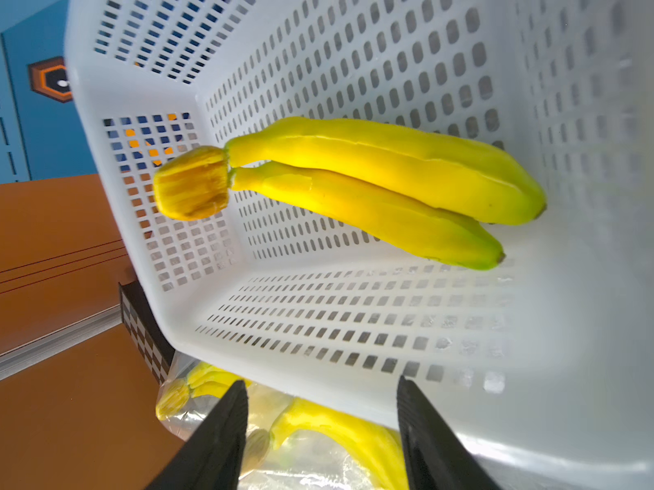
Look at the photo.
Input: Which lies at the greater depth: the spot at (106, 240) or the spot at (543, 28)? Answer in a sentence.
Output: It would be the spot at (106, 240).
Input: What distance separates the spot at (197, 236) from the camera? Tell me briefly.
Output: Looks like 11.6 inches.
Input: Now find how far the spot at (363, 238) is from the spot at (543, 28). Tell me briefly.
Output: Looks like 5.7 inches.
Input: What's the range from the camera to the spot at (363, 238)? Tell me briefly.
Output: Roughly 8.5 inches.
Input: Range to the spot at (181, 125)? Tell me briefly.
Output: Roughly 11.4 inches from the viewpoint.
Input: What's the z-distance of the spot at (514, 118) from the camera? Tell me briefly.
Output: About 5.5 inches.
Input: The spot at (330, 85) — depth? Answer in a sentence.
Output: That's 7.7 inches.
